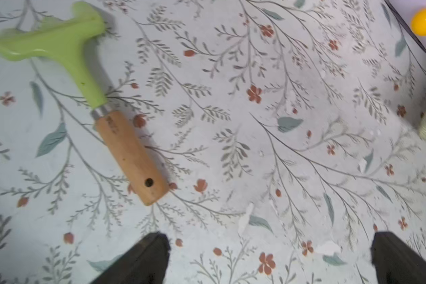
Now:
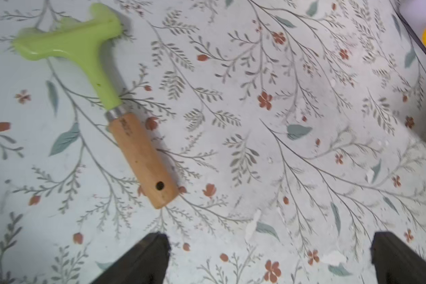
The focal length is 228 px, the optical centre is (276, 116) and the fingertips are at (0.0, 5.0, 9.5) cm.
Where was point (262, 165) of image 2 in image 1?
[253, 159]
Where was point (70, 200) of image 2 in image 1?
[59, 200]
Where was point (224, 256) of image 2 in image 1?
[217, 250]
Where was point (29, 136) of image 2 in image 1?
[15, 138]
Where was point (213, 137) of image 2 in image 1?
[202, 133]
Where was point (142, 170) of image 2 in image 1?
[130, 168]
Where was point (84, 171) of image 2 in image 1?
[72, 171]
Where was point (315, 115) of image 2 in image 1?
[305, 107]
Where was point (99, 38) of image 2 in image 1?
[82, 36]
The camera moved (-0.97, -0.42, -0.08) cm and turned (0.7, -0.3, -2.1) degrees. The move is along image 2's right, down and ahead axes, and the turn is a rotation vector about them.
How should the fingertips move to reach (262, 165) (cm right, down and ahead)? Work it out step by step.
In image 1: (253, 159)
Lens distortion: small
With the camera's turn undone = (253, 159) rotated by (-0.7, 0.3, 2.1) degrees = (253, 161)
Shift in x = 253 - 262 = -9 px, too small to triangulate
Depth ≈ 23.6 cm
Right of the camera ≈ -1.5 cm
Down from the camera ≈ 4.8 cm
Offset = (right, down, depth) - fingertips = (-1.5, 4.8, 23.6) - (0.0, 5.0, 9.5) = (-1.5, -0.2, 14.1) cm
Would the fingertips close on that exact spot? no
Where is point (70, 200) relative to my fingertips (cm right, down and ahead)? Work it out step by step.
In image 1: (59, 200)
Lens distortion: small
With the camera's turn undone = (59, 200) rotated by (-0.7, 0.3, 2.1) degrees = (57, 195)
Shift in x = 57 - 70 = -13 px
Pixels from centre = 57 - 276 = -219 px
Depth = (focal length × move right - pixels from centre × move ahead) / shift = (228 × (-0.97) - (-219) × (-0.08)) / (-13) = (-221.16 - 17.52) / (-13) = -238.68 / (-13) = 18.4 cm
Right of the camera ≈ -16.6 cm
Down from the camera ≈ 6.4 cm
Offset = (right, down, depth) - fingertips = (-16.6, 6.4, 18.4) - (0.0, 5.0, 9.5) = (-16.6, 1.4, 8.9) cm
Would the fingertips close on that exact spot? no
